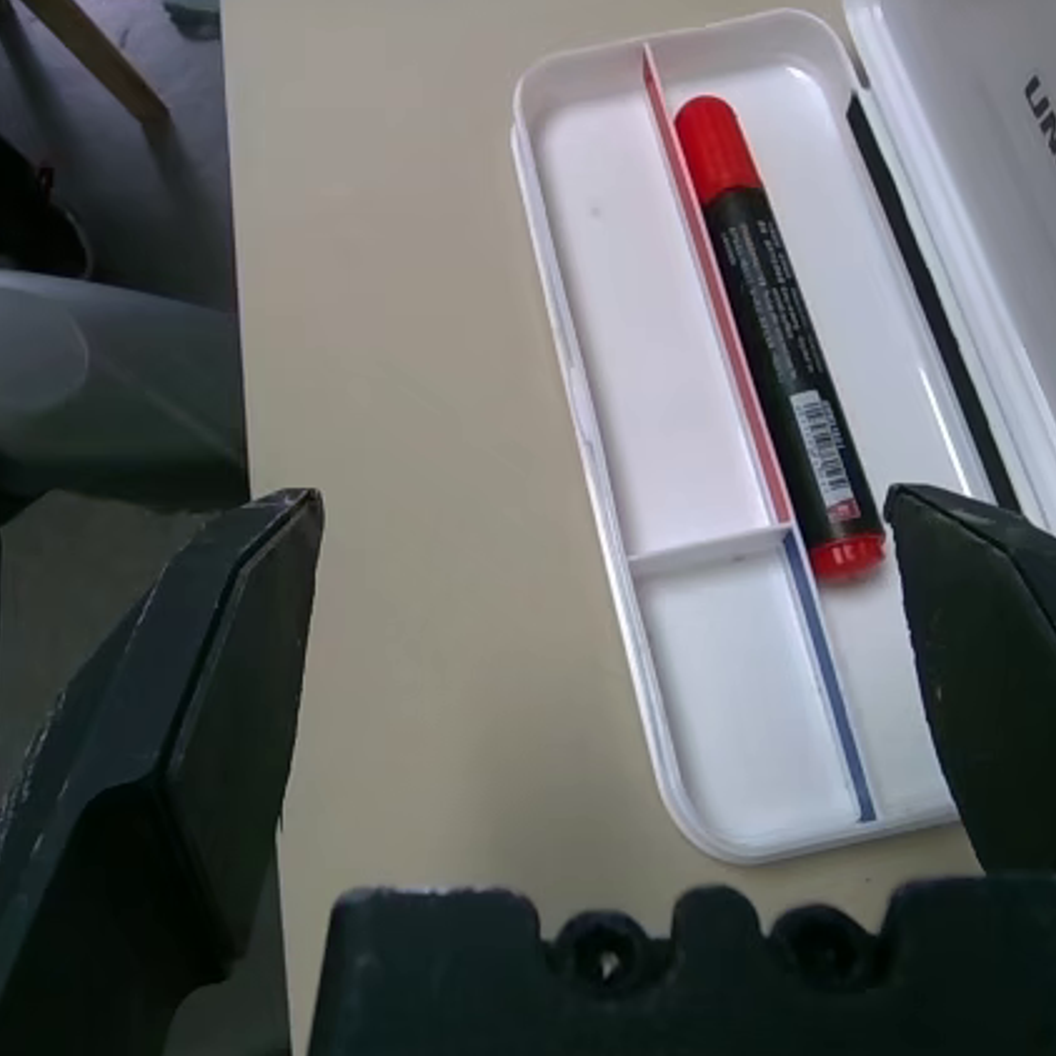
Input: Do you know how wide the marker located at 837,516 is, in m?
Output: ~0.016 meters
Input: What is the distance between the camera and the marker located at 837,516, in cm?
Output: ~20.5 centimeters
